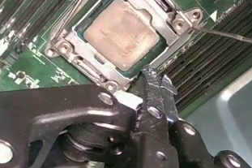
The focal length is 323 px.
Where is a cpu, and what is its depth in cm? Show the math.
Position in the image: (123, 33)
Edge pixels: (99, 14), (145, 54)
Size in pixels = √((145 - 99)² + (54 - 14)²) = 61 px
Actual size ≈ 4.3 cm
Distance from the camera = focal length × actual size / size in pixels = 323 × 4.3 / 61 = 22.8 cm
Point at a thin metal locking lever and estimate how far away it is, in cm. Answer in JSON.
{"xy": [239, 37], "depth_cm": 22.9}
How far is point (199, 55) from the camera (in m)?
0.244
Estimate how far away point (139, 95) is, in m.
0.144
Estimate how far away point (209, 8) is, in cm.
22.5
